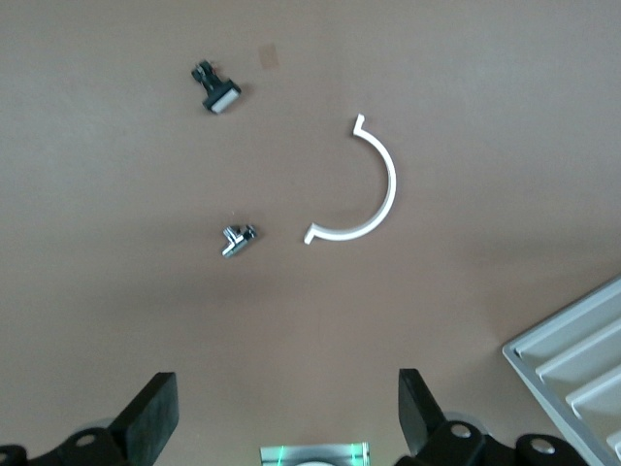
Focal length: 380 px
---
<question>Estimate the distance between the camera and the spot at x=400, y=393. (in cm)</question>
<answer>14.2 cm</answer>
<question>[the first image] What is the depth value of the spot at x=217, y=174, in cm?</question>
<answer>54.9 cm</answer>
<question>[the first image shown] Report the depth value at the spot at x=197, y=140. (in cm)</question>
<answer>53.7 cm</answer>
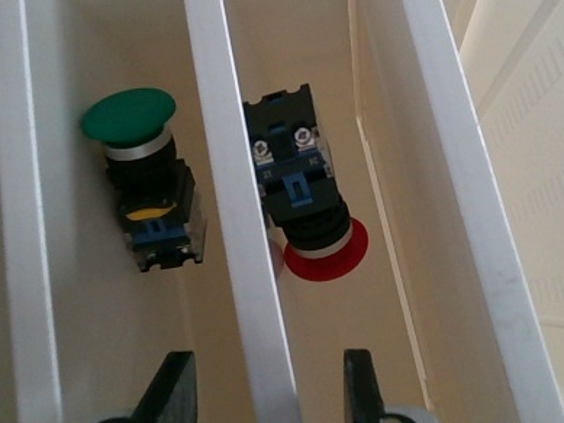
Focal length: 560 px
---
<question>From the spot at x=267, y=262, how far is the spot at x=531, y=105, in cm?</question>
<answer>16.7 cm</answer>
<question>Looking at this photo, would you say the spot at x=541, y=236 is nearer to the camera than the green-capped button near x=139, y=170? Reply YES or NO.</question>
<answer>NO</answer>
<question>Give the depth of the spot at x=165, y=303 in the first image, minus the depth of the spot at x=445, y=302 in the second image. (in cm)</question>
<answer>40.4 cm</answer>
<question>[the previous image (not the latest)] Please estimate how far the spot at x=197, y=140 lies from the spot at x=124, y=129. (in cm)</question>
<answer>10.8 cm</answer>
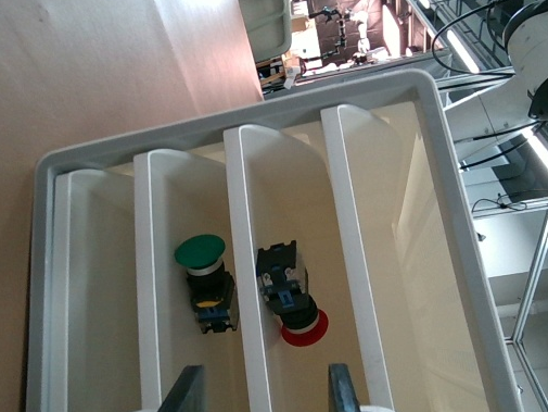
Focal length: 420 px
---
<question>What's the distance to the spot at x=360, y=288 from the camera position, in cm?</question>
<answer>23.8 cm</answer>
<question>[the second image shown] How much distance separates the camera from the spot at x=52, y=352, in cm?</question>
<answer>16.5 cm</answer>
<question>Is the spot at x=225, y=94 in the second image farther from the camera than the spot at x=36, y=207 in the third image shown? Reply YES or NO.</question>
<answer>NO</answer>
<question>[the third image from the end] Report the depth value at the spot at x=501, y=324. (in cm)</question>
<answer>59.5 cm</answer>
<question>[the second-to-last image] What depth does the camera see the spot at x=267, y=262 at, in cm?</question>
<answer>16.1 cm</answer>
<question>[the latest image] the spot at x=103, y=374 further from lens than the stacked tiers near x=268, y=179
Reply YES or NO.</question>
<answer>NO</answer>
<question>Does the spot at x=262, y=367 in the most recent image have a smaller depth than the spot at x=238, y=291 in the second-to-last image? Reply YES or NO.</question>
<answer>NO</answer>
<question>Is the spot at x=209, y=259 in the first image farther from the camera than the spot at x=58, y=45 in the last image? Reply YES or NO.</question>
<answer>YES</answer>
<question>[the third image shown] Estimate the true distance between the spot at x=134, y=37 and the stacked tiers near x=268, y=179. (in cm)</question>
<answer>30.5 cm</answer>
